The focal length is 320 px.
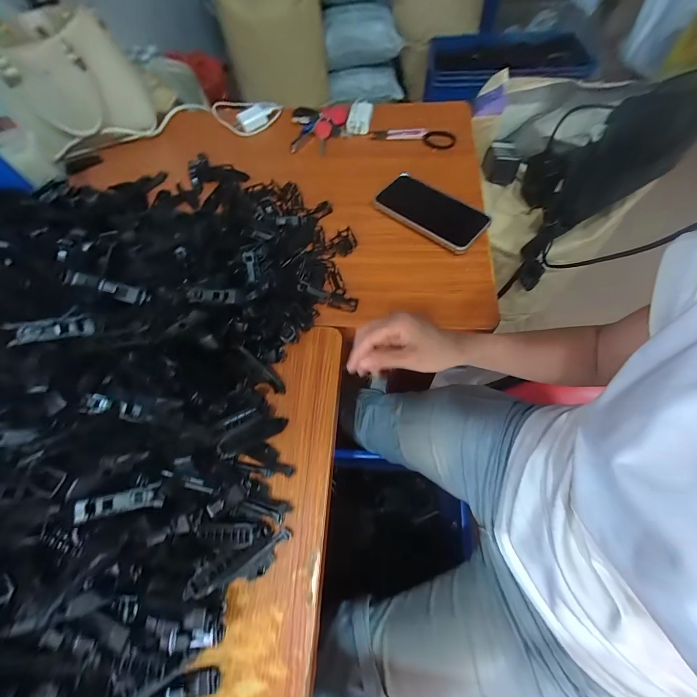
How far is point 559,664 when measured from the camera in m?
0.34

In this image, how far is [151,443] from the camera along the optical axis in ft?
0.99

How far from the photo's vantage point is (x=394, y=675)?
1.282 feet

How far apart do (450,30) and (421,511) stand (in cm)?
229.1

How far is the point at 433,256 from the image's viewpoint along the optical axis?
0.46m

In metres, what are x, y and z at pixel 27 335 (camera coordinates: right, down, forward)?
(-0.281, -0.011, 0.281)

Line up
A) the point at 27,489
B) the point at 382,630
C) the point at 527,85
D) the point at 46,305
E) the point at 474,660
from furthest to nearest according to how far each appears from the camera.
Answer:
the point at 527,85 → the point at 382,630 → the point at 474,660 → the point at 46,305 → the point at 27,489

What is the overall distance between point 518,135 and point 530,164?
12.6 centimetres

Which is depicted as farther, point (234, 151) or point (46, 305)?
point (234, 151)

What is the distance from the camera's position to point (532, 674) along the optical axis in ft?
1.16

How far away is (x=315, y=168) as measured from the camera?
568mm

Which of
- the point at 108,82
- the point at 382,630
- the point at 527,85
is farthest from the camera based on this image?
the point at 527,85

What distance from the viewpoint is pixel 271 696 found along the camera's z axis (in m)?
0.28

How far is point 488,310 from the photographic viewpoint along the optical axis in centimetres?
41.3

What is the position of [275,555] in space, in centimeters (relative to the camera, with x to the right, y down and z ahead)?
(-7.2, 20.6, 32.1)

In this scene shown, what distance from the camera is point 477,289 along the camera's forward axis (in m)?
0.43

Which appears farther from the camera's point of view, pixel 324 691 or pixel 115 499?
pixel 324 691

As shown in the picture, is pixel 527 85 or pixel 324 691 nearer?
pixel 324 691

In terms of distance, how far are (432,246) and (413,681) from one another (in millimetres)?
553

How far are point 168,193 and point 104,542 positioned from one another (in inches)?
20.60

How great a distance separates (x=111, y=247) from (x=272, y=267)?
189 mm

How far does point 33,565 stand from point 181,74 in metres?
1.06

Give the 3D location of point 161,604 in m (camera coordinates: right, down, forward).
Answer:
(-0.159, 0.217, 0.273)
